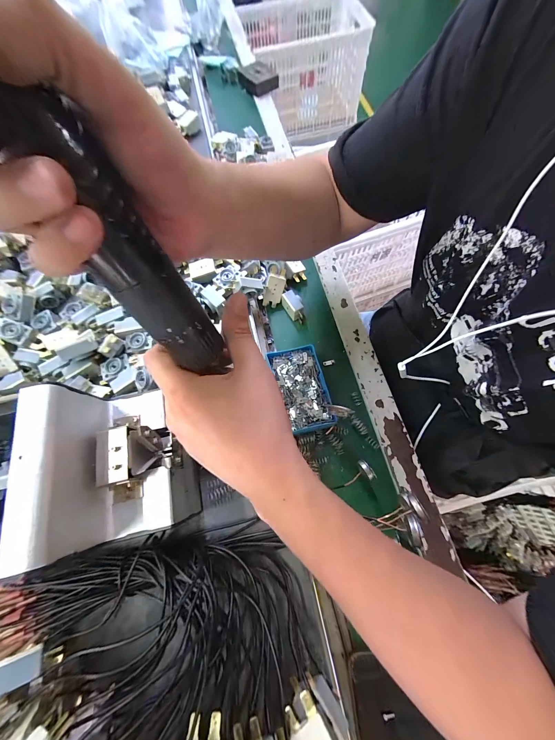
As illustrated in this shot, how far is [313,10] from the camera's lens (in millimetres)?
1205

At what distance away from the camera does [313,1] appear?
1.188 metres

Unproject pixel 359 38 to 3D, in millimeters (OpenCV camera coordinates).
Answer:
(333, -1341, 1068)

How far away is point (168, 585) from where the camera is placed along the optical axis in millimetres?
233

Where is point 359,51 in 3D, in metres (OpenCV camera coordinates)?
(0.339, -1.324, 1.097)

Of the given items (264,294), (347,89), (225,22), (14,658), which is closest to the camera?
(14,658)

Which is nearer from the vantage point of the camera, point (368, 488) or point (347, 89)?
point (368, 488)

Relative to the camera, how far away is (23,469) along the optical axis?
0.182 meters

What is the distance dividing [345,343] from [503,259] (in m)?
0.209

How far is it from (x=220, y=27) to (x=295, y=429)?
3.659 ft

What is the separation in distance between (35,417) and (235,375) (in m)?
0.156

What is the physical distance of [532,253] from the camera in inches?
7.57

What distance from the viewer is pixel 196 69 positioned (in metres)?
0.627

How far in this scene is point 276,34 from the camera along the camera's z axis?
1.322 m

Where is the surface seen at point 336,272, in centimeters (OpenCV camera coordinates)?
(9.9, -16.2, 44.0)

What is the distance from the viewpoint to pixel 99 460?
224 millimetres

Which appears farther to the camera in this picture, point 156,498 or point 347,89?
point 347,89

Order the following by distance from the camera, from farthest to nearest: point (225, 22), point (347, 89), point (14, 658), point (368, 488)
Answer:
1. point (347, 89)
2. point (225, 22)
3. point (368, 488)
4. point (14, 658)

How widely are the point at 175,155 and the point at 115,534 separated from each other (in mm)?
274

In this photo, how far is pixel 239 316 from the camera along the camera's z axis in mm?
182

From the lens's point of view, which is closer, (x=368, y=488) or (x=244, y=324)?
(x=244, y=324)

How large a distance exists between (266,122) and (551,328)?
773 millimetres

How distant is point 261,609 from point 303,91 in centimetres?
171.8
